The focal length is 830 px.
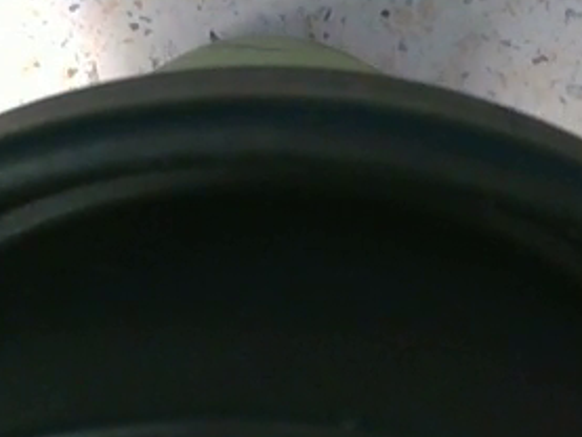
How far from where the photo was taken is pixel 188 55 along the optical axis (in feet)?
0.49

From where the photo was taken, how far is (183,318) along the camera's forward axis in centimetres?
4.8

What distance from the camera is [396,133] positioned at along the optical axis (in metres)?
0.05

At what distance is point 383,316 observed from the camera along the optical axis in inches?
1.94

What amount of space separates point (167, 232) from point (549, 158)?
0.080 feet

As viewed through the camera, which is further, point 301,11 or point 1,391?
point 301,11

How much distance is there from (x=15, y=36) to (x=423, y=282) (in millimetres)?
122

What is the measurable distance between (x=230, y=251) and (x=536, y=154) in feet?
0.07

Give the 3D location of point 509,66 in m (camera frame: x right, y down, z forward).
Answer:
(0.041, -0.029, 0.157)

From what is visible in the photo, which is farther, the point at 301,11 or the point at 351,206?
the point at 301,11

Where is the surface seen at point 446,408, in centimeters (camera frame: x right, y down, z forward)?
(0.8, 1.0, 4.6)

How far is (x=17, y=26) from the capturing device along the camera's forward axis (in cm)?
15.1

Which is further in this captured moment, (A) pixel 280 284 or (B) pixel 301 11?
(B) pixel 301 11

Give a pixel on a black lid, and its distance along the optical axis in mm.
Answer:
(261,358), 46 mm

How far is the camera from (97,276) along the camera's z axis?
0.169ft

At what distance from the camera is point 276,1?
0.15m

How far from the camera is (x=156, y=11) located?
15.0 cm

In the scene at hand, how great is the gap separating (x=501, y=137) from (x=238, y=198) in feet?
0.06
